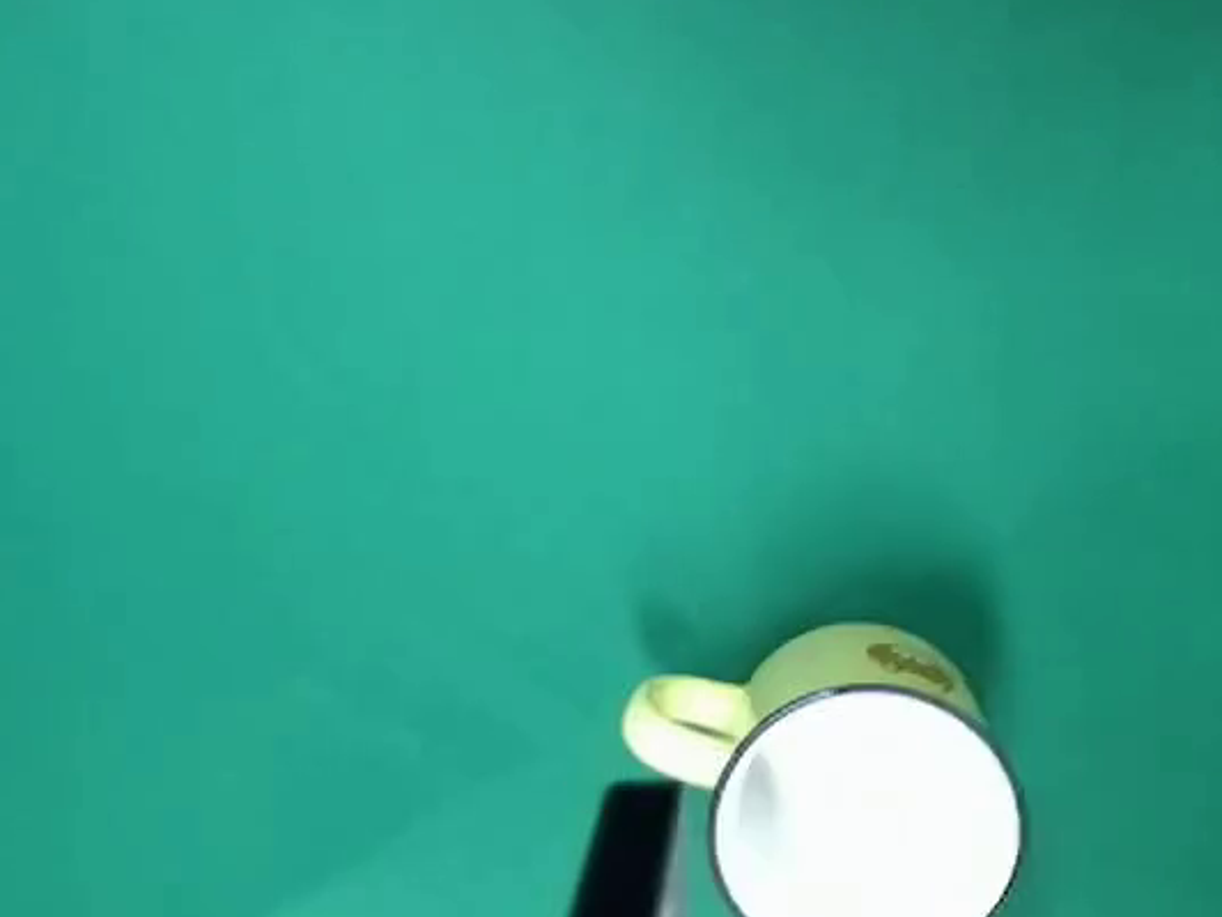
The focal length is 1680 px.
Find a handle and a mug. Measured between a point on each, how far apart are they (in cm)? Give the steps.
Handle: pixel (687, 715), depth ≈ 52.4 cm
Mug: pixel (839, 750), depth ≈ 49.4 cm
Gap in the image plane ≈ 4.8 cm
Depth gap = 52.4 - 49.4 = 3.0 cm
Distance = √(gap in the image plane² + depth gap²) = √(4.8² + 3.0²) = 5.7 cm
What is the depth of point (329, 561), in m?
0.560
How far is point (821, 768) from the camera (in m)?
0.496
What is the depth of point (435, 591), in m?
0.565
